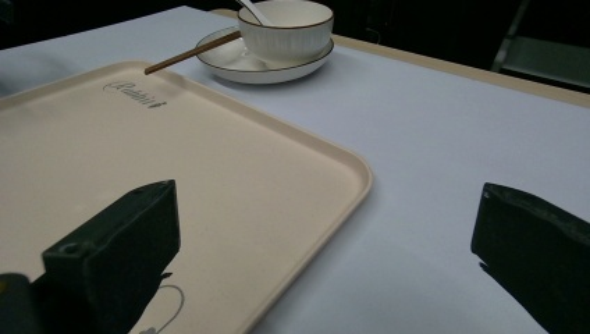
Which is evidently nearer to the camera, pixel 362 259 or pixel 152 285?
pixel 152 285

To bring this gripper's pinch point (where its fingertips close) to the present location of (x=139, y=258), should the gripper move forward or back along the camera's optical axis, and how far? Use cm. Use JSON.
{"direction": "back", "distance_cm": 4.1}

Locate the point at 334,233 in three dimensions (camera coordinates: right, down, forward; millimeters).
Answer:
(26, 42, 195)

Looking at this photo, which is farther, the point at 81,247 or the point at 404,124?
the point at 404,124

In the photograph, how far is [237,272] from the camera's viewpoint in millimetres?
185

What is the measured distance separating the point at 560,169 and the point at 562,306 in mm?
247

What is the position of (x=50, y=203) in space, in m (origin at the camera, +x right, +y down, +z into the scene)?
(-0.185, 0.027, 0.228)

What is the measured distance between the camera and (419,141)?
0.909 ft

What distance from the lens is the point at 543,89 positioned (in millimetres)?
345

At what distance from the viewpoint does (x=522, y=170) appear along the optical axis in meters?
0.247

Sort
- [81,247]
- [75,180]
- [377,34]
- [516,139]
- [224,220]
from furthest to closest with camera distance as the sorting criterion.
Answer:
1. [377,34]
2. [516,139]
3. [75,180]
4. [224,220]
5. [81,247]

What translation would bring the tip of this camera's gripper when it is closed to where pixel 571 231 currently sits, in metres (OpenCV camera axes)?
(0.048, 0.005, -0.051)

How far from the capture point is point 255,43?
13.50 inches

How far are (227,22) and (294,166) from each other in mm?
394

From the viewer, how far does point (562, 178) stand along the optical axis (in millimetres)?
240

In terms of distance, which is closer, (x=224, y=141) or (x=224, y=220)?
(x=224, y=220)

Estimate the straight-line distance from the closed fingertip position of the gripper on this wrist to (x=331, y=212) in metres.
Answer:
0.109

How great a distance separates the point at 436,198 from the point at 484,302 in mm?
78

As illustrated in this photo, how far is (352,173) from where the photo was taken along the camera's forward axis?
24.4cm

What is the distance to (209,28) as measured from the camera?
0.509m

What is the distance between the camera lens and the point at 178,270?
0.186m

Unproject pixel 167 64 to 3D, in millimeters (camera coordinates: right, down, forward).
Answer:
(-145, -119, 347)

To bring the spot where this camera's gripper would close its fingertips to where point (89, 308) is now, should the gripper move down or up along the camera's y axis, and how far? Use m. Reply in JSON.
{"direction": "down", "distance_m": 0.019}

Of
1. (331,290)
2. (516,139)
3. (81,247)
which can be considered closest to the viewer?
(81,247)

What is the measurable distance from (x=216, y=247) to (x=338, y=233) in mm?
82

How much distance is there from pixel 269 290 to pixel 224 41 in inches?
11.73

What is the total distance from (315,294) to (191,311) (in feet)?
0.231
